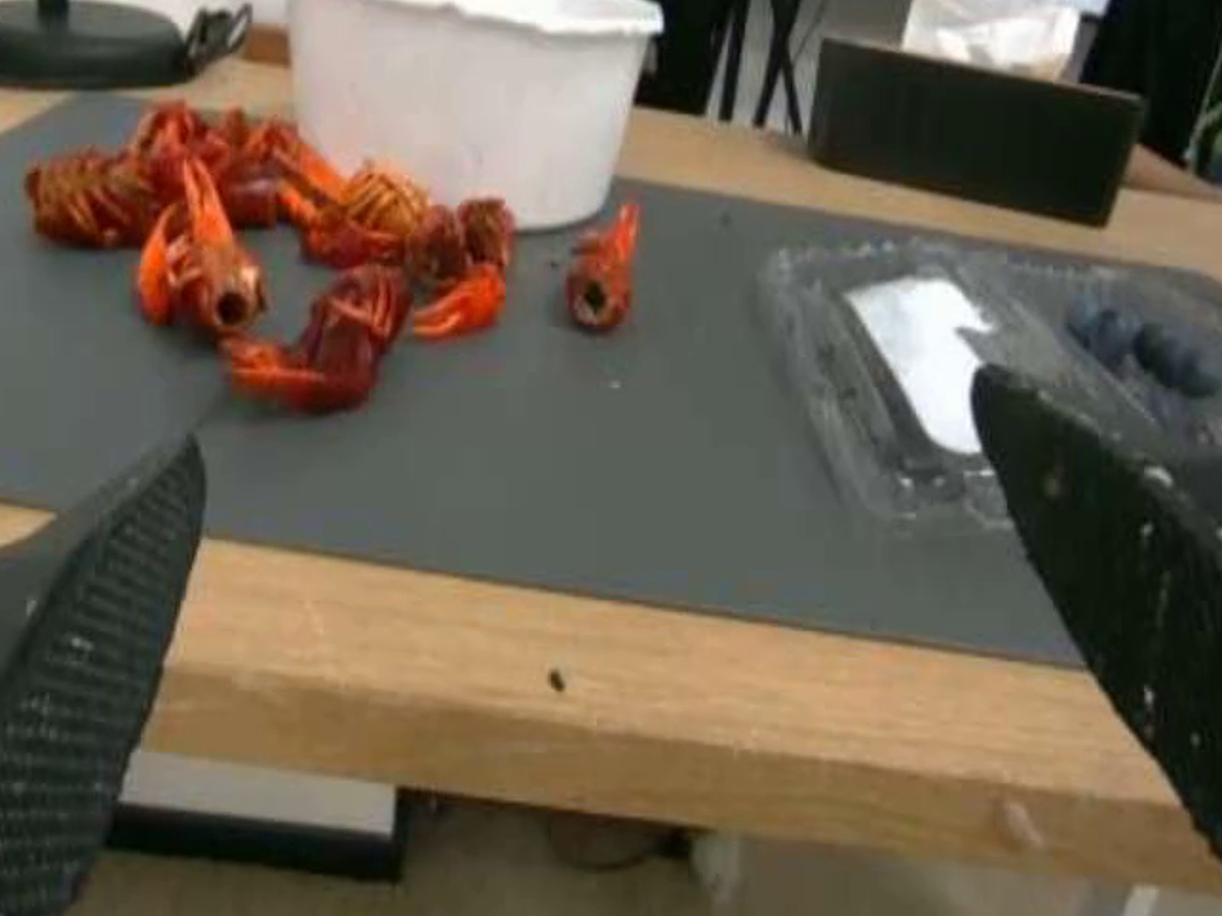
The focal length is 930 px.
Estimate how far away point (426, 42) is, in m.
0.450
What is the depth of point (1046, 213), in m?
0.723
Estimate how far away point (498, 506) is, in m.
0.295
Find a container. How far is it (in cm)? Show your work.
Location: (470, 73)
Endpoints: (288, 17), (624, 125)
Size in pixels = √((624 − 288)² + (125 − 17)²) = 353 px
Physical size ≈ 18.5 cm
Depth = focal length × physical size / size in pixels = 930 × 18.5 / 353 = 48.7 cm
